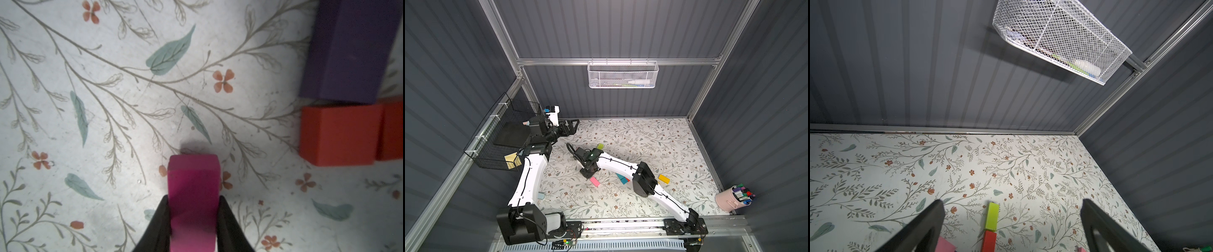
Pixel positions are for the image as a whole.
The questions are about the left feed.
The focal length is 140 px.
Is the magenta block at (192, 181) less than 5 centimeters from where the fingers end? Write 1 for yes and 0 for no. 1
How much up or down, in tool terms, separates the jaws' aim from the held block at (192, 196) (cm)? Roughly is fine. 2 centimeters up.
